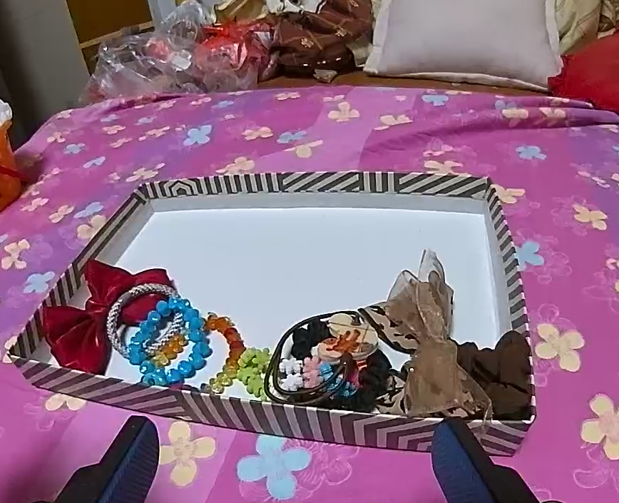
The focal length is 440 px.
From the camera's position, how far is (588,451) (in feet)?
0.607

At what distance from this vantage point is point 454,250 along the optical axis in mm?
327

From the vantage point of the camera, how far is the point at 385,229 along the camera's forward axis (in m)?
0.356

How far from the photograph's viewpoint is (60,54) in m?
1.323

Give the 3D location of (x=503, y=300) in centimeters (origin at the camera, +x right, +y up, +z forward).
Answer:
(12.6, -2.9, 26.4)

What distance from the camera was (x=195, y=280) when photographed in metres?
0.337

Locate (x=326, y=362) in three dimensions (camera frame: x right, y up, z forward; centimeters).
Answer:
(1.0, -6.1, 23.7)

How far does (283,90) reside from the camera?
725 mm

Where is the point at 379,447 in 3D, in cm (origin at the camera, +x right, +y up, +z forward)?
(3.7, -10.1, 21.1)

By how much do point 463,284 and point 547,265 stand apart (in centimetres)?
7.7

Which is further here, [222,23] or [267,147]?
[222,23]

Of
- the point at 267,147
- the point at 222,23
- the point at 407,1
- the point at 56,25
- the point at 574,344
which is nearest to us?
the point at 574,344

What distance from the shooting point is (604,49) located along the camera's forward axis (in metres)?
0.633

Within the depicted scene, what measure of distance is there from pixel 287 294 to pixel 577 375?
204 mm

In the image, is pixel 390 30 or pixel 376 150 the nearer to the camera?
pixel 376 150

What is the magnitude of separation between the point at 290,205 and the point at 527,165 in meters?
0.261

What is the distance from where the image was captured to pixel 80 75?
4.443 ft

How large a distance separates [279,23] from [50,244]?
721 mm

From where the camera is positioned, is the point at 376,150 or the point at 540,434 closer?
the point at 540,434

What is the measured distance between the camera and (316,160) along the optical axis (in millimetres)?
452

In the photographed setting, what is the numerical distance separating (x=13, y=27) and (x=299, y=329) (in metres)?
1.805

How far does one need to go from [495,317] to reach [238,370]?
16.9 cm

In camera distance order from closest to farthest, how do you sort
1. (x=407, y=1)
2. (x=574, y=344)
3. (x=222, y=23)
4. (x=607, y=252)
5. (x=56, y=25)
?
(x=574, y=344) < (x=607, y=252) < (x=407, y=1) < (x=222, y=23) < (x=56, y=25)
